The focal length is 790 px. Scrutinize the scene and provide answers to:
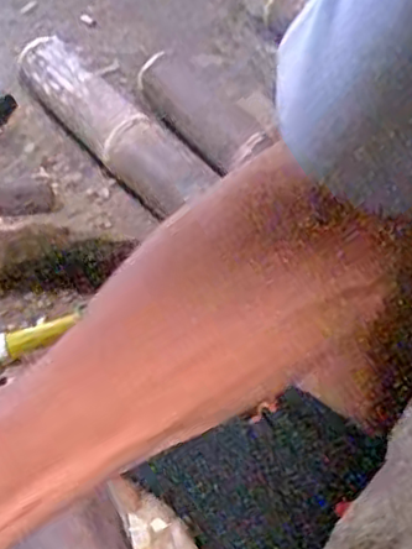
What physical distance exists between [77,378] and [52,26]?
3.063 feet

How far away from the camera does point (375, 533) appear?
0.602 meters

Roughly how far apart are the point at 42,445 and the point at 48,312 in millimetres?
437

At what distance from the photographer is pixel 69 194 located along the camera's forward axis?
0.890 metres

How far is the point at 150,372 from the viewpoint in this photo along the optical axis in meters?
0.335

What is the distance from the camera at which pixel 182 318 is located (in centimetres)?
34.3

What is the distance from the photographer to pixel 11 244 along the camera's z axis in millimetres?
746

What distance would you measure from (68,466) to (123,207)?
581mm

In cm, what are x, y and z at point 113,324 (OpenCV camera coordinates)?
(-4.0, 2.2, 34.4)

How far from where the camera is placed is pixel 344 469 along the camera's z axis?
1.677ft

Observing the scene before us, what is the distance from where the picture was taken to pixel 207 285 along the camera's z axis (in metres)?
0.348

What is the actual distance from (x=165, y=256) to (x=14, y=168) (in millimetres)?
586

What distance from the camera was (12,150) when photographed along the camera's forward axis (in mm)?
910

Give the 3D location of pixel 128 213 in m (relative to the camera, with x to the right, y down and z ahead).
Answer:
(-0.086, -0.065, 0.874)

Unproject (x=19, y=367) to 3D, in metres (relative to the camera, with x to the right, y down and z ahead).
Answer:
(-0.159, 0.079, 0.660)

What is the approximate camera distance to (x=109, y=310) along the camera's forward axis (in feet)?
1.136
